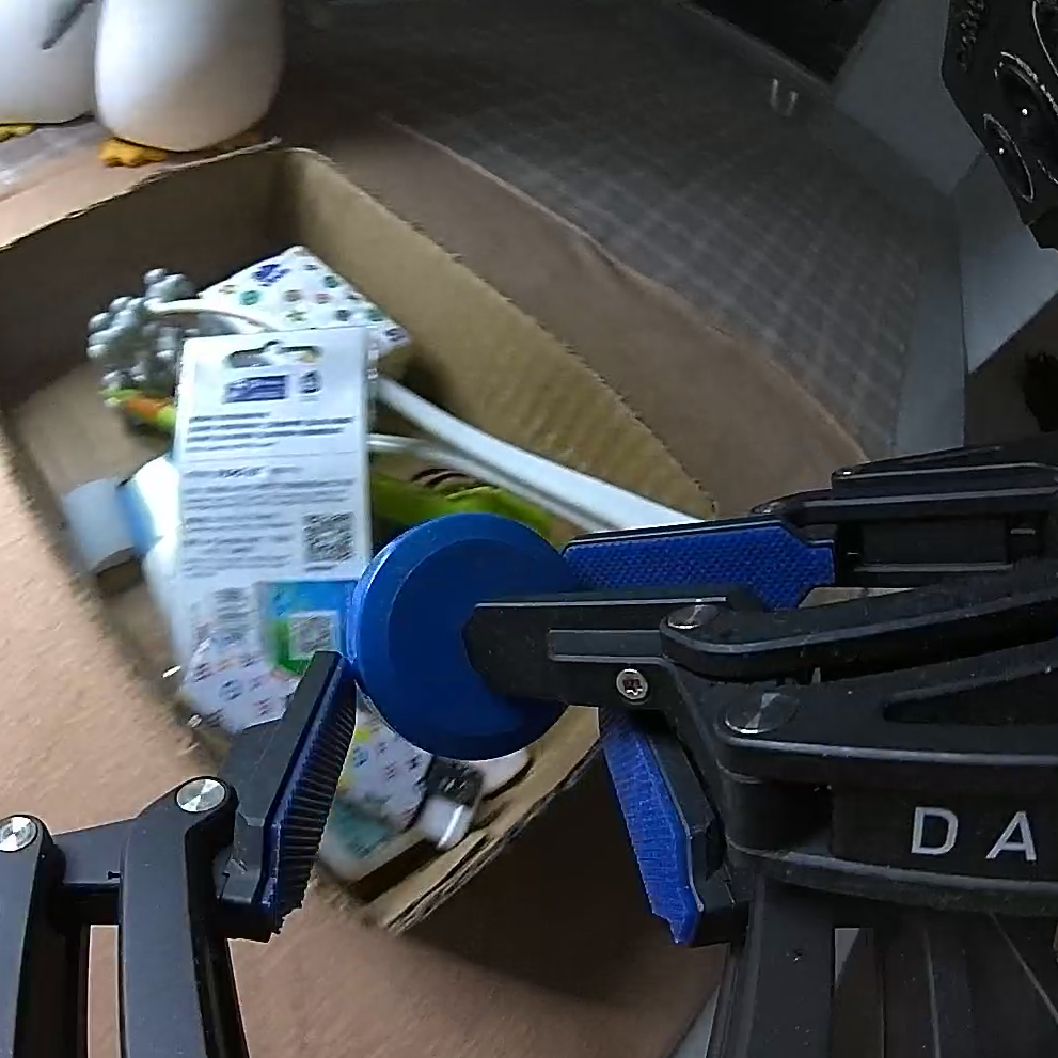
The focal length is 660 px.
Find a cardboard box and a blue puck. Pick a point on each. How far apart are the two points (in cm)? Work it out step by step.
Cardboard box: at (487, 363), depth: about 25.3 cm
Blue puck: at (416, 595), depth: about 11.8 cm
Difference in the image plane: about 7.2 cm
Depth difference = 25.3 - 11.8 = 13.5 cm
Straight-line distance = sqrt(difference in the image plane^2 + depth difference^2) = sqrt(7.2^2 + 13.5^2) = 15.3 cm
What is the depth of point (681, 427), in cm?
32.1
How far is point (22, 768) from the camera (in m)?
0.162
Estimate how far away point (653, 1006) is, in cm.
17.1
